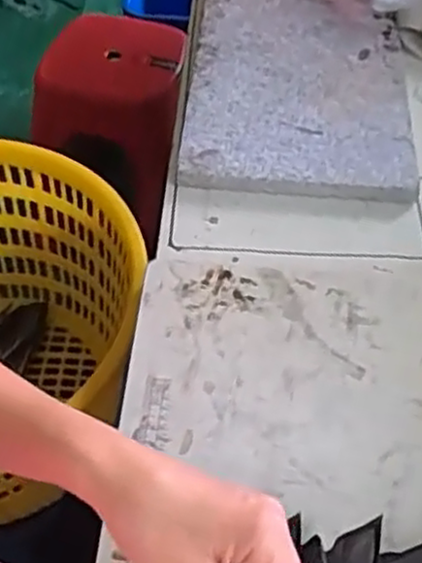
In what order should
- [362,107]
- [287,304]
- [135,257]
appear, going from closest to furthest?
[287,304] → [135,257] → [362,107]

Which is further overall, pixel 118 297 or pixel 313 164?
pixel 118 297

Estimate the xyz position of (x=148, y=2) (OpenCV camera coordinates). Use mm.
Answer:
(-154, -697, 1759)

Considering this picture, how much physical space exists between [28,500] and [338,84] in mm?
679

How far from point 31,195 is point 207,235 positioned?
27.9 centimetres

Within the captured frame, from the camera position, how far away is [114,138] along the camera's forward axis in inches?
58.97

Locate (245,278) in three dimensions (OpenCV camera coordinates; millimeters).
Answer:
(37, -4, 753)

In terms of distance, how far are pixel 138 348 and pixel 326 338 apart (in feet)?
0.613

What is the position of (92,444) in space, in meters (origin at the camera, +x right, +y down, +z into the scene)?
(-0.060, 0.082, 0.369)

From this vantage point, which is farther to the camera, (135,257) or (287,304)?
(135,257)

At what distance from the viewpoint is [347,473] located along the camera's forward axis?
0.626 m

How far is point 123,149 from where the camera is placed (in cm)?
150.1

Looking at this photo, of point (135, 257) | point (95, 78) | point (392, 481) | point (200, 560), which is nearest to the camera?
point (200, 560)

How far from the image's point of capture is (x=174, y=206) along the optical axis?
878mm

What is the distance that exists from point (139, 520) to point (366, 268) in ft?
1.677

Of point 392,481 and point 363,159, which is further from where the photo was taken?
point 363,159

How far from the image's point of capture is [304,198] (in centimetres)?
86.6

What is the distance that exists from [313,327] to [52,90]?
101.6 centimetres

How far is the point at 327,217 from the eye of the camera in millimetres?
852

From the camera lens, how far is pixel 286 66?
99.9cm

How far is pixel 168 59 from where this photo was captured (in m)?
1.468

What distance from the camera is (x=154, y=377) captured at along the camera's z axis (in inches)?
27.04

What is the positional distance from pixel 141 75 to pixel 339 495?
1090 mm
